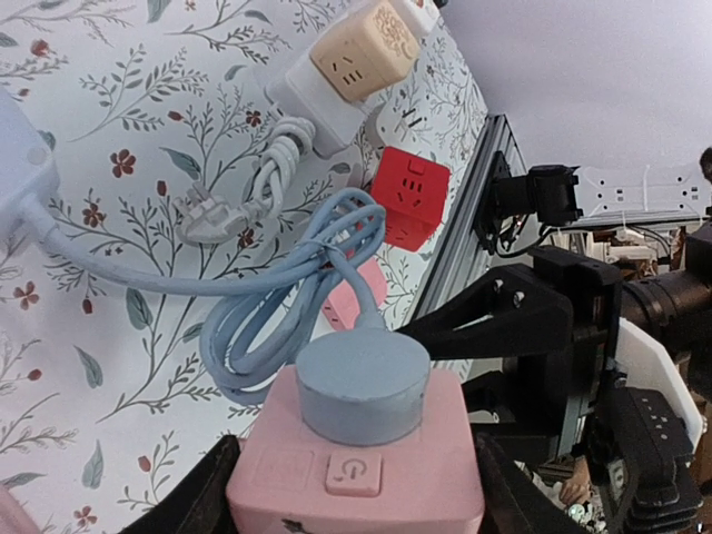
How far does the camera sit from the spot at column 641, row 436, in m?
0.080
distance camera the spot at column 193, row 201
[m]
0.223
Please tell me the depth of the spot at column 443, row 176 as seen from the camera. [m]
0.304
